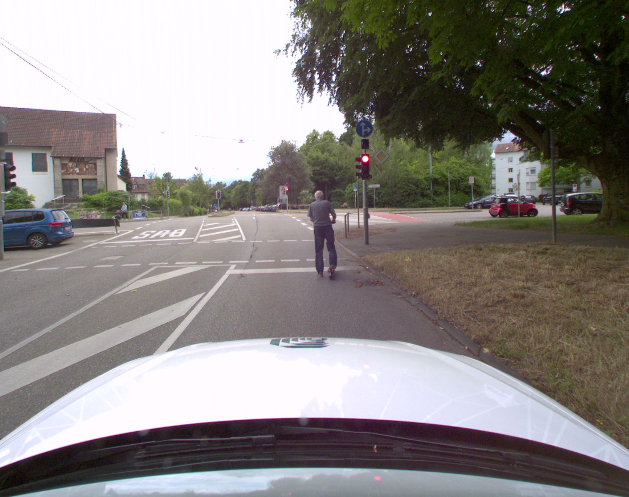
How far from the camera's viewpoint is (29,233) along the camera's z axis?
13.2 metres

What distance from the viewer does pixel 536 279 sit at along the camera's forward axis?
5.32 metres

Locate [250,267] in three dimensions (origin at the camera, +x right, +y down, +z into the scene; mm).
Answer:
(-1595, 440, 8706)

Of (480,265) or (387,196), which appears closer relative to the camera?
(480,265)

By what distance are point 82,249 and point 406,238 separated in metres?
12.3

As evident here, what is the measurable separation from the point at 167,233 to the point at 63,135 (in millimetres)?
34857

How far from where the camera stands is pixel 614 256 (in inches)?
261

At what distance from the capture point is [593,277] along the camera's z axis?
5.18 meters

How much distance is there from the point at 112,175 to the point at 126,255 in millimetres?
39280

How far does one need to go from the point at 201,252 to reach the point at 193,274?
11.8 ft

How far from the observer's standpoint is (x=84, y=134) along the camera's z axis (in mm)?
42088

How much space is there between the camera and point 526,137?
48.7ft

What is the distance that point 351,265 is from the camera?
8.88 metres

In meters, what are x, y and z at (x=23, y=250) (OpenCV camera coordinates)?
(-11.52, 0.09, 13.33)

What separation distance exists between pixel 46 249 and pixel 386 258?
13341 millimetres

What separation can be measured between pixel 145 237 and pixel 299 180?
118 ft

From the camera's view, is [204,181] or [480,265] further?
[204,181]

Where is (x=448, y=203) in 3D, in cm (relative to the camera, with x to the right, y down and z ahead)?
(1596, -540, 4298)

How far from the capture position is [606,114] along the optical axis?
12275 millimetres

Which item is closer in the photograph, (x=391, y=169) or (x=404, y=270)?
(x=404, y=270)

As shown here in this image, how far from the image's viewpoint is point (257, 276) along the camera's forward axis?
755 cm

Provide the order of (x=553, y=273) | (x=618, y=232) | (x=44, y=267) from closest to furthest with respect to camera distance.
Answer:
(x=553, y=273) < (x=44, y=267) < (x=618, y=232)

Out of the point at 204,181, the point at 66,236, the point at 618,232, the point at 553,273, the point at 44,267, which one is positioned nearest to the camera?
the point at 553,273
